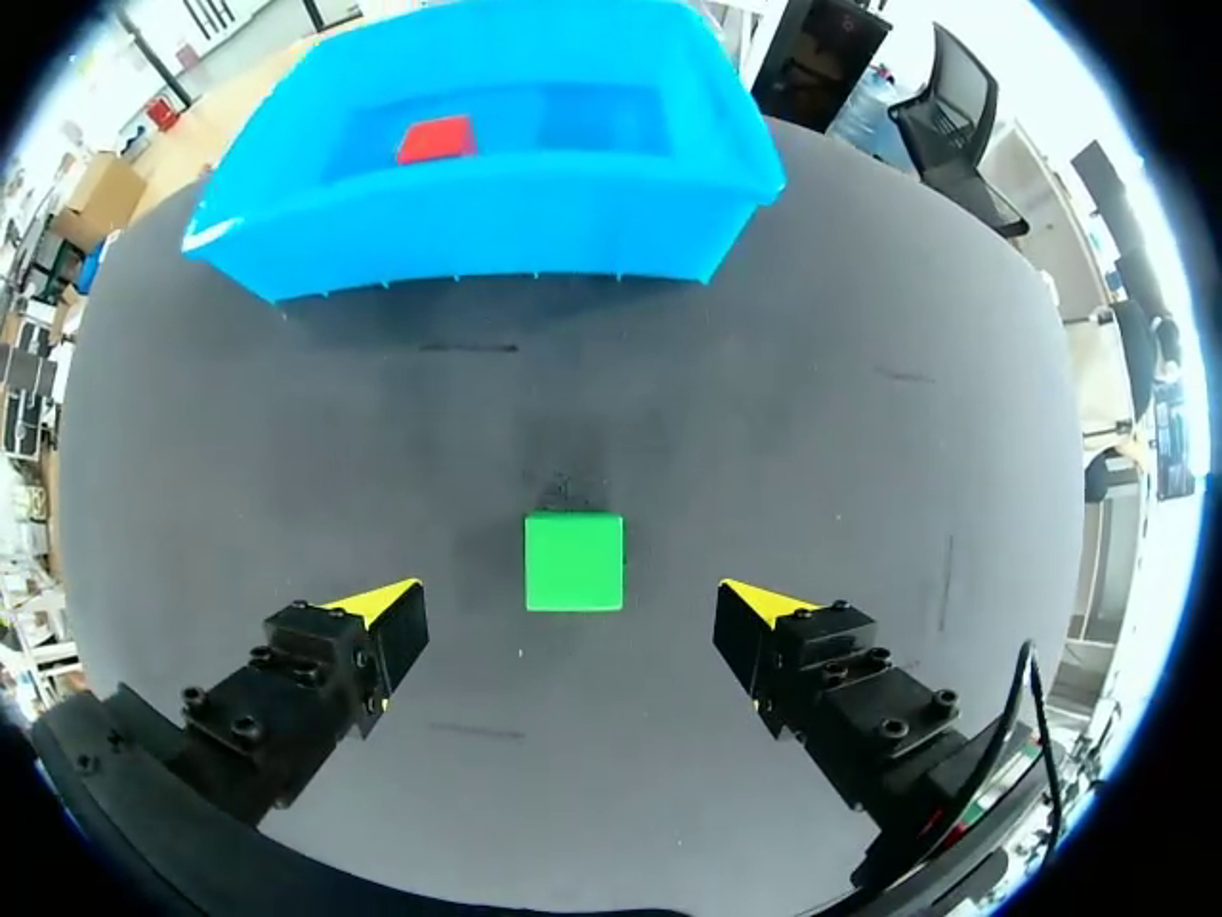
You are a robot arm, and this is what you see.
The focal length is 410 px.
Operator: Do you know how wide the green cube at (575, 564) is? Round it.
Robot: 3 centimeters
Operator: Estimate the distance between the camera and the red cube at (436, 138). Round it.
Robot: 13 centimeters
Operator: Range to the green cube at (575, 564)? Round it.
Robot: 12 centimeters
